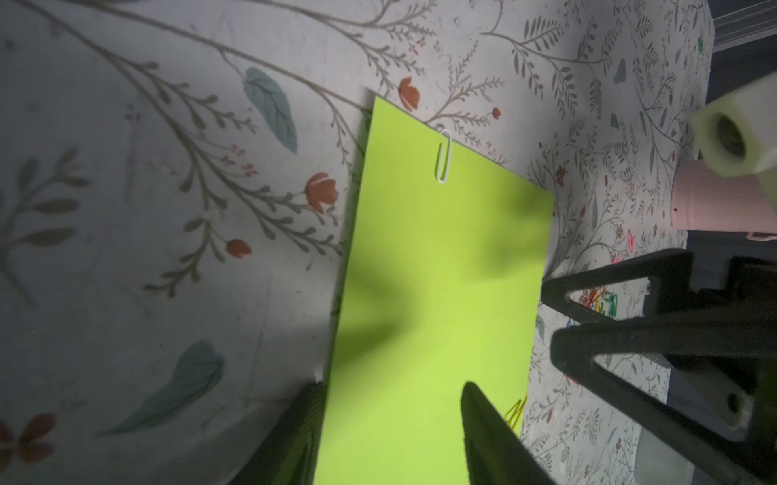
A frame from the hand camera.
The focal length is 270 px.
Please say distance from gripper finger tip until the yellow paperclip located at (514, 415). Use mm.
128 millimeters

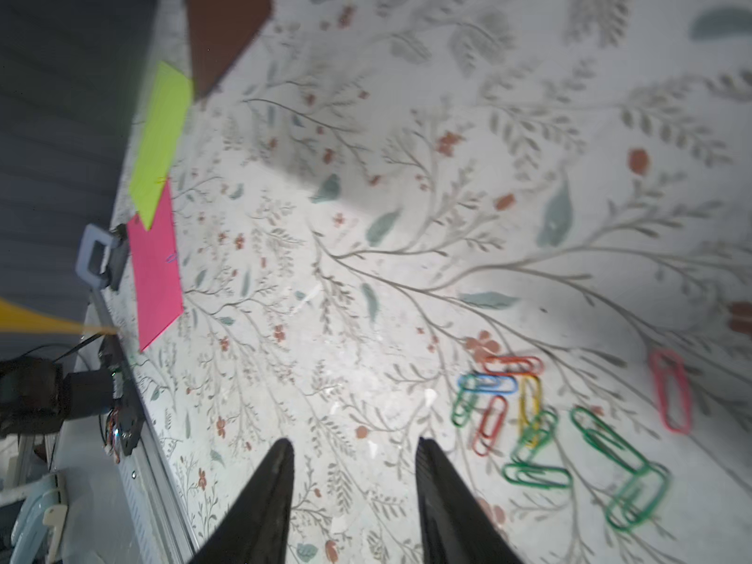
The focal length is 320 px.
Please say distance from gripper finger tip until the green paperclip located at (467, 398). Use mm.
84 millimeters

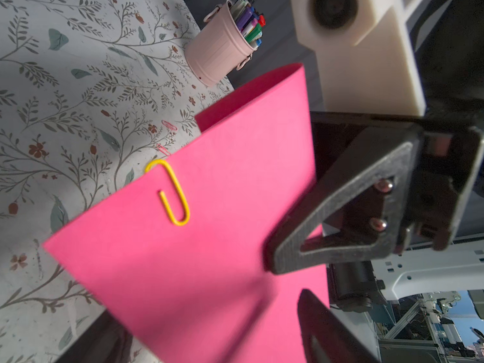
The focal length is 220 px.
Please say distance from gripper finger tip until the yellow paperclip located at (186, 208). Use mm.
52 millimeters

